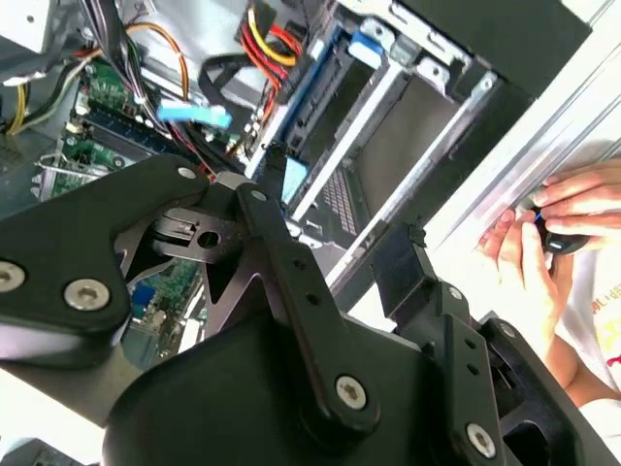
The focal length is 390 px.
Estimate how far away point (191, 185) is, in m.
0.10
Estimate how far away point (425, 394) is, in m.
0.08
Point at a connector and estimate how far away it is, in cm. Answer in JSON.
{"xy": [195, 116], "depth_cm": 16.1}
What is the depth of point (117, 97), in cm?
33.2
